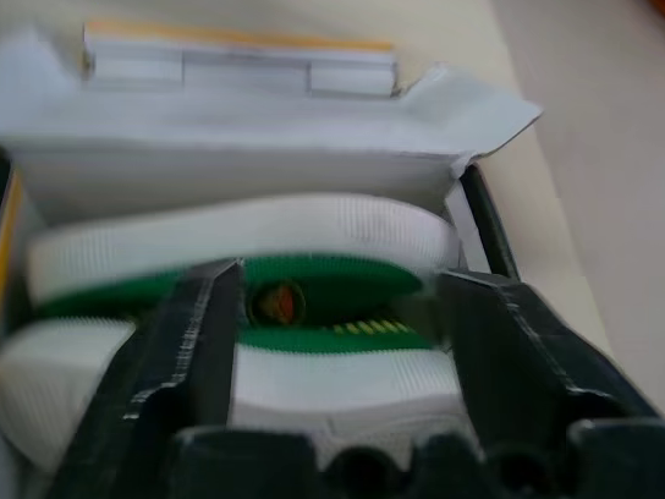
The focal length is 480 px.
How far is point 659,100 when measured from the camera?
304mm

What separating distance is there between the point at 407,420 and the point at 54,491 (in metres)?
0.086

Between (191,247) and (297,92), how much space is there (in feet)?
0.386

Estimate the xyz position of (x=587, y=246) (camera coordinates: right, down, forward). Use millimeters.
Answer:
(122, -1, 237)

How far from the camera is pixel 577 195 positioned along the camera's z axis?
251 millimetres

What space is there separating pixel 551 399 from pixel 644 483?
0.014 metres

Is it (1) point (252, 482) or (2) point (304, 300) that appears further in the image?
(2) point (304, 300)

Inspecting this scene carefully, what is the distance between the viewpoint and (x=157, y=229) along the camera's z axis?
134mm

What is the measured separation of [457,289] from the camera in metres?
0.098

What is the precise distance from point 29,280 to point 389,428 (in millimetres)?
107

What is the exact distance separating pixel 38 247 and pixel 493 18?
0.286 meters

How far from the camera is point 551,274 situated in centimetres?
22.3

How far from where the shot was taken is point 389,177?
0.162m

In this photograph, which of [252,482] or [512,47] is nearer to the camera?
[252,482]

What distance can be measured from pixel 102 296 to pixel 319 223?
0.064 m

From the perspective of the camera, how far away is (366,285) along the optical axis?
0.477 ft

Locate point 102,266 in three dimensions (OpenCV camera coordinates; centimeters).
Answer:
(-6.4, 0.5, 13.0)

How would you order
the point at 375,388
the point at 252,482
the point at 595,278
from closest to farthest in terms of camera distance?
the point at 252,482, the point at 375,388, the point at 595,278

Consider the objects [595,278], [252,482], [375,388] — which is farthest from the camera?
[595,278]

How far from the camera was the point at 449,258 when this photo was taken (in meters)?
0.155

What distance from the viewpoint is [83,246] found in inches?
5.15

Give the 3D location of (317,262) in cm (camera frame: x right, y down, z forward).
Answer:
(-0.4, 0.4, 13.9)

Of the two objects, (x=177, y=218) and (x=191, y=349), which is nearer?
(x=191, y=349)
